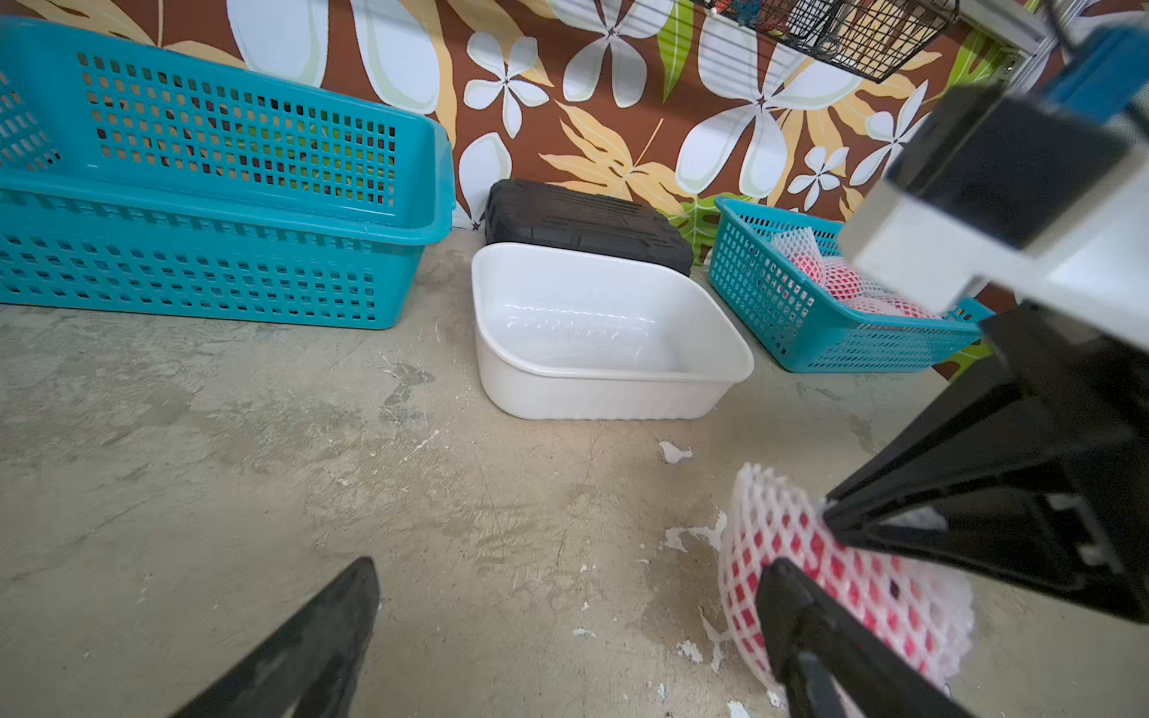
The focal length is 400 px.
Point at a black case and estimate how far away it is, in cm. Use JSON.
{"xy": [536, 213], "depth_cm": 43.6}
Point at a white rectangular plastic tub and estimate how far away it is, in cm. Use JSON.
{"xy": [604, 337], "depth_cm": 42.2}
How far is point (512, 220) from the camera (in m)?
0.41
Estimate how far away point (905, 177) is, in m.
0.10
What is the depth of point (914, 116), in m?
0.61
